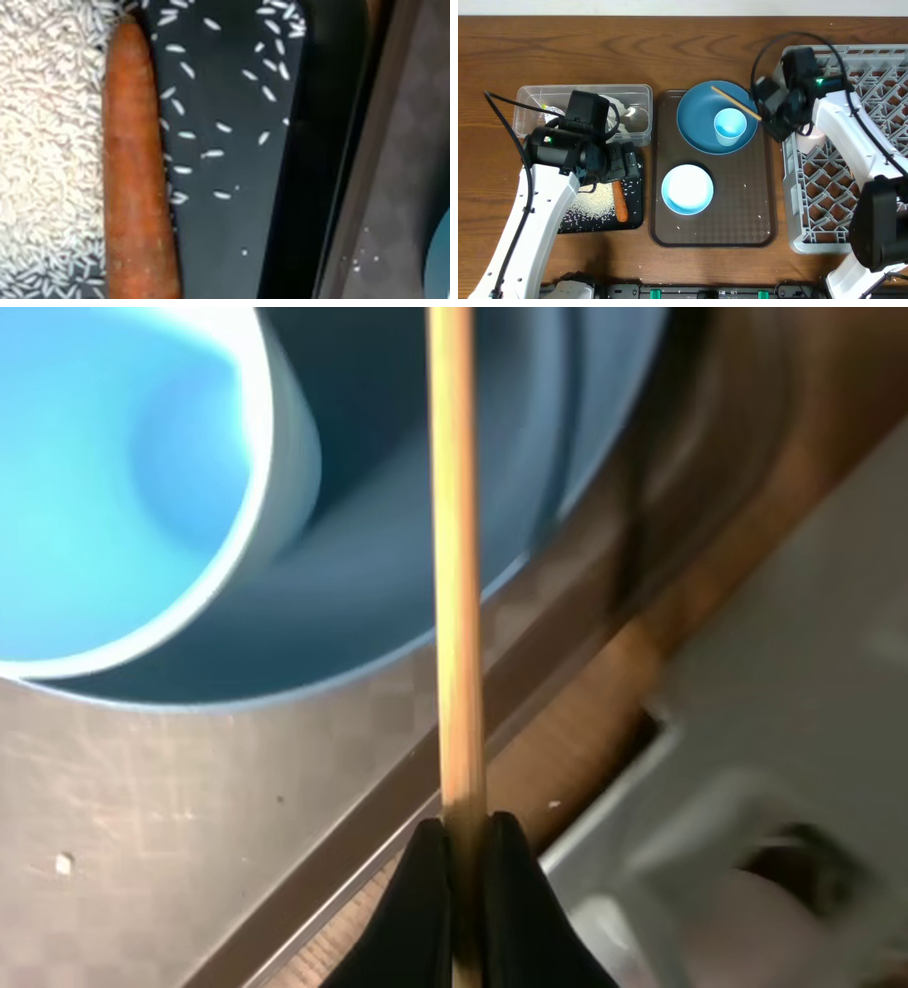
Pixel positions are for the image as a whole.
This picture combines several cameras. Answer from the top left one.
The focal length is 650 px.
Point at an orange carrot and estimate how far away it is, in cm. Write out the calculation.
Pixel: (140, 202)
Opposite edges: (104, 199), (166, 195)
Size in the image = √((166 - 104)² + (199 - 195)²) = 62 px
Real size ≈ 2.2 cm
Distance from the camera = focal length · real size / size in the image = 650 · 2.2 / 62 = 23.1 cm
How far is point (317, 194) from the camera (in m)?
0.240
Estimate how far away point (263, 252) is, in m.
0.258
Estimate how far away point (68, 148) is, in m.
0.237
